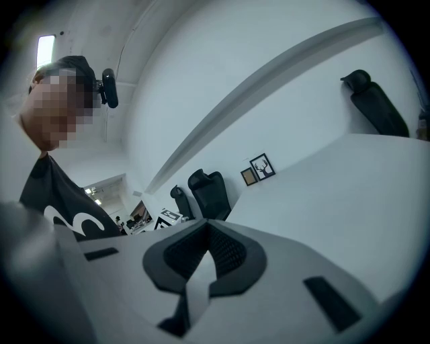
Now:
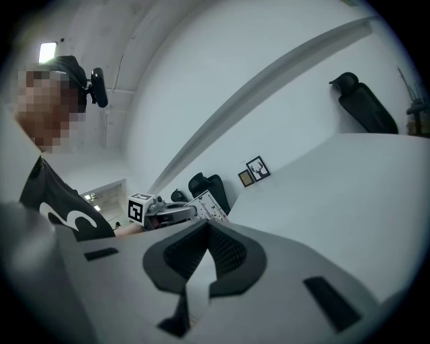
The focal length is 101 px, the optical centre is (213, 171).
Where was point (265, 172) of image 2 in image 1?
[269, 171]
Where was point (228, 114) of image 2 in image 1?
[231, 107]
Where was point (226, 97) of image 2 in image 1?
[230, 88]
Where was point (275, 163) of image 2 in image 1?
[281, 162]
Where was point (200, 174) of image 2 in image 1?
[200, 170]
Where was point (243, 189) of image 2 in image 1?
[245, 188]
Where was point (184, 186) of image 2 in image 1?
[183, 182]
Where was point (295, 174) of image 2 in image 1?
[304, 174]
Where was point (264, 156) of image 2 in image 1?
[269, 154]
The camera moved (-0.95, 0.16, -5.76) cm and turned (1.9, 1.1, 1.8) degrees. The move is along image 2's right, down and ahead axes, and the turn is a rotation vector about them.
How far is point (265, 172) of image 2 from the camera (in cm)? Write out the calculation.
Same point in image 1: (269, 171)
Lens distortion: small
With the camera's turn undone = (269, 171) rotated by (-1.9, -1.1, -1.8) degrees = (267, 173)
Parallax in x = 267 - 265 = 2 px, too small to triangulate
Estimated depth ≈ 84.4 cm
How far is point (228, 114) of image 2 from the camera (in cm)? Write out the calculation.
Same point in image 1: (231, 107)
Lens distortion: too large to triangulate
Estimated depth ≈ 87.3 cm
